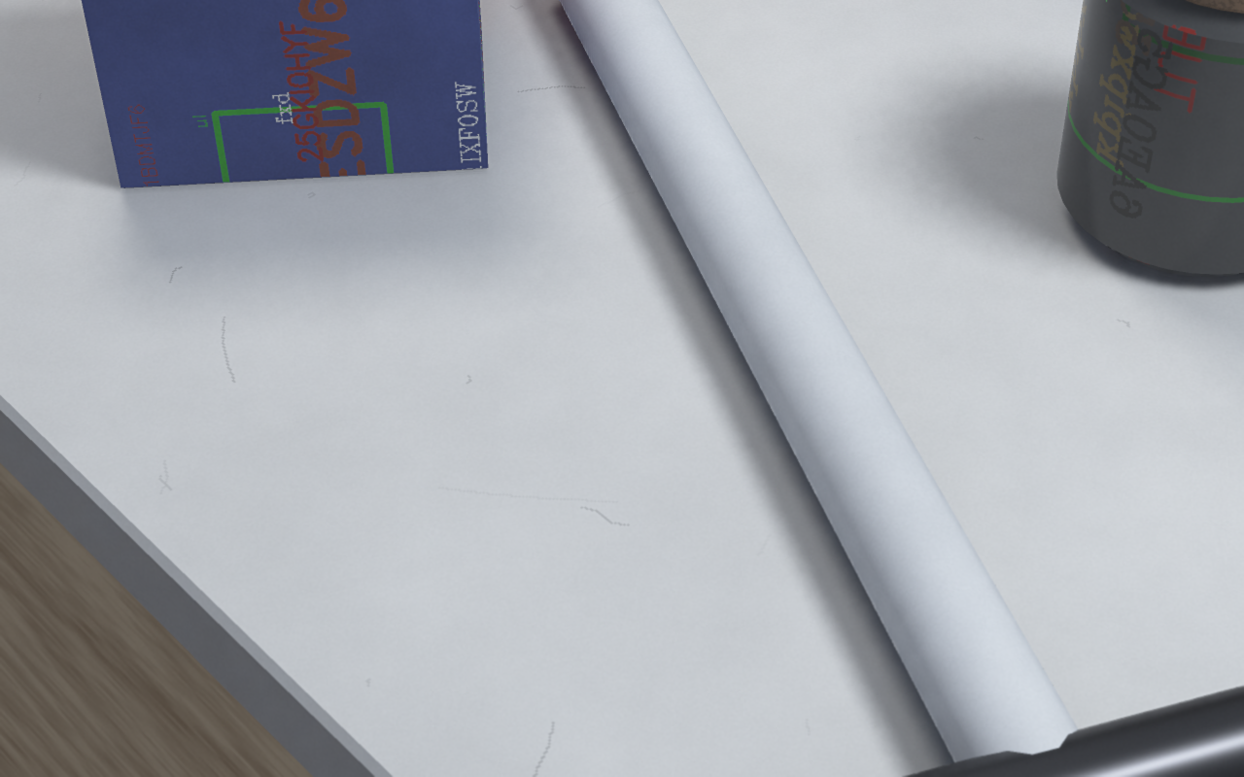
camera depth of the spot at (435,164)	61.2 cm
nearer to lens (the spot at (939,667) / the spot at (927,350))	the spot at (939,667)
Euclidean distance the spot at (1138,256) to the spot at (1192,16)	7.2 cm
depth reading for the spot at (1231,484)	52.6 cm
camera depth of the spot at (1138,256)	57.4 cm
